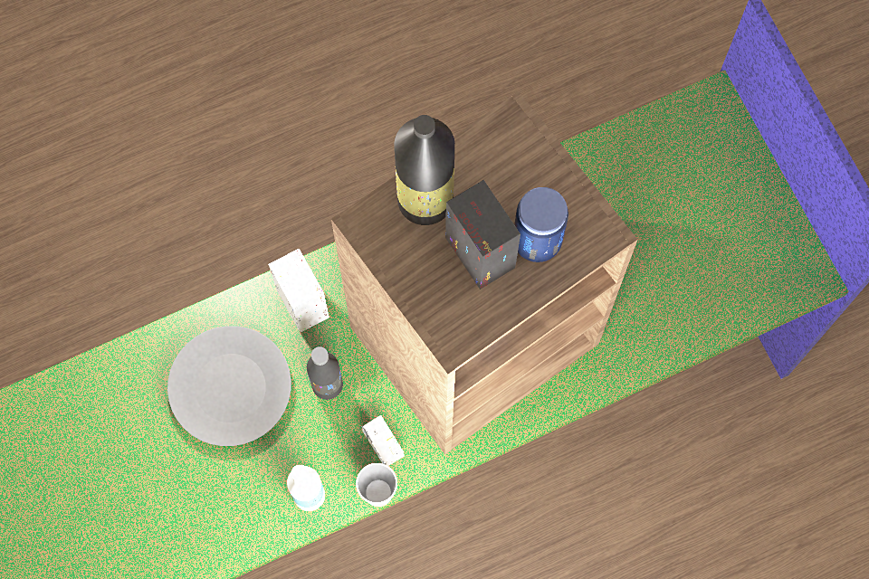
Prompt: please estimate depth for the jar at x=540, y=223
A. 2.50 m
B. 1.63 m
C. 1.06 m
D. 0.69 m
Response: A

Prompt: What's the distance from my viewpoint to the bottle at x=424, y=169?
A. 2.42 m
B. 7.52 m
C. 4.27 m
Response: A

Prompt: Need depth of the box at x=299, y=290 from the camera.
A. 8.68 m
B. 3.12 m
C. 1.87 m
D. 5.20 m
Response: B

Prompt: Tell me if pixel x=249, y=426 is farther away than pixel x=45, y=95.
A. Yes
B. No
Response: B

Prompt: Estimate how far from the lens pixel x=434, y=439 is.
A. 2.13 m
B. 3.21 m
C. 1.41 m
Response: B

